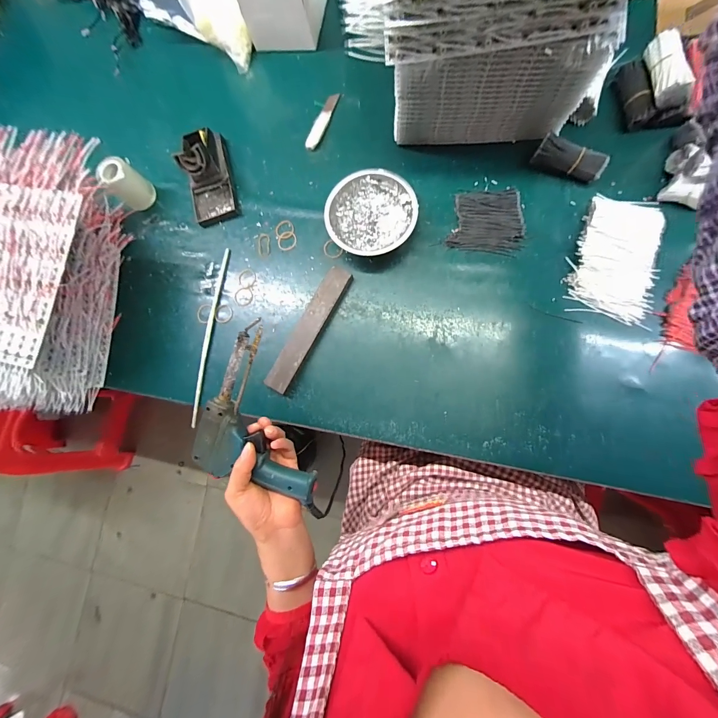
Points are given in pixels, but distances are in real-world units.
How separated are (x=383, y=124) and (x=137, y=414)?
125.8cm

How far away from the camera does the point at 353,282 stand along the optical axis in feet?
1.580

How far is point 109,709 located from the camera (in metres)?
1.161

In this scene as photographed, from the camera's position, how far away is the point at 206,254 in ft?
1.708

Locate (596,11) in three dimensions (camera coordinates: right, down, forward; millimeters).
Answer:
(229, -336, 308)

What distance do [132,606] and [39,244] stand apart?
1.370m

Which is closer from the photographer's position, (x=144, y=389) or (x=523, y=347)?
(x=523, y=347)

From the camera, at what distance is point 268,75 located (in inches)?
21.95

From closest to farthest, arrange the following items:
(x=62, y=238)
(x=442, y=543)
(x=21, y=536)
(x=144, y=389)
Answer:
(x=442, y=543), (x=62, y=238), (x=144, y=389), (x=21, y=536)

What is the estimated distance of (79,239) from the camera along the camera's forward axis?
1.566 feet

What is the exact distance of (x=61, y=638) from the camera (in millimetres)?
1146

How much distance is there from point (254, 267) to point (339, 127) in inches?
10.32

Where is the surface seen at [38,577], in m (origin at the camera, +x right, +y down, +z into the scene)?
(-1.160, 0.789, 1.153)

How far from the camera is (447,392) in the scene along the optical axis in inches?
17.09

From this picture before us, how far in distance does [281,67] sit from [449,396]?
62.0 cm

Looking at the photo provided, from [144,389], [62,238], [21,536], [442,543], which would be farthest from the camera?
[21,536]

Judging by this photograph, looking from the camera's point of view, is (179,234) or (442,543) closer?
(442,543)

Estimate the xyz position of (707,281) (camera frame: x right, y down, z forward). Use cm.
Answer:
(23.9, -5.4, 21.9)

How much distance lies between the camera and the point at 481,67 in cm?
37.0

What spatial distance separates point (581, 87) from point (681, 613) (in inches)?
20.06

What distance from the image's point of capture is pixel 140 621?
117.0 centimetres

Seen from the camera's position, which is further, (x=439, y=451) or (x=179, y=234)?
(x=179, y=234)

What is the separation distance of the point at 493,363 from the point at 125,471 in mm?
1429
